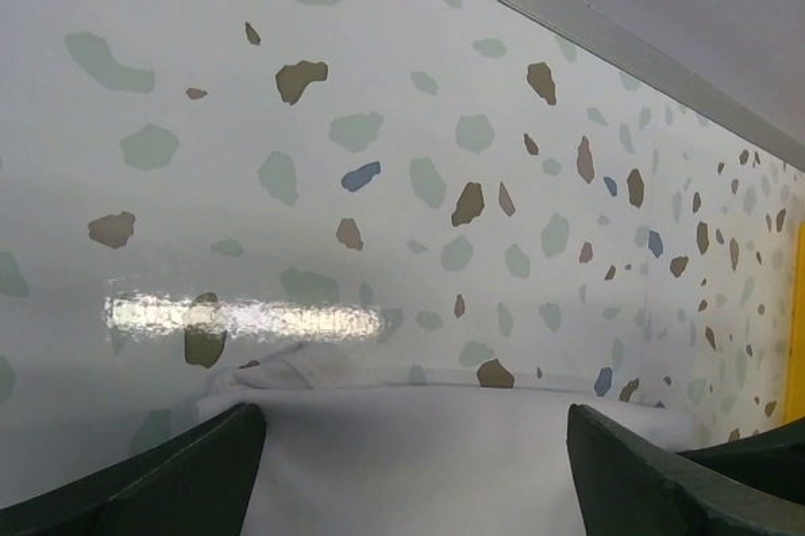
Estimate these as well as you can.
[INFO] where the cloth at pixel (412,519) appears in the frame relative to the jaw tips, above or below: below
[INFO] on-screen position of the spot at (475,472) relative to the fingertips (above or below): below
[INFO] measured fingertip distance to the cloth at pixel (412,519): 5 centimetres
